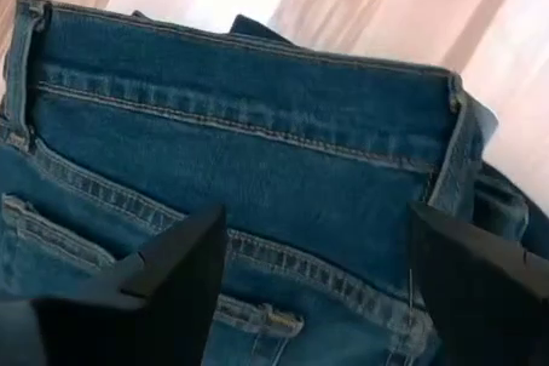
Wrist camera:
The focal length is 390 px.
tool tip to the denim located at <165, 119>:
10 centimetres
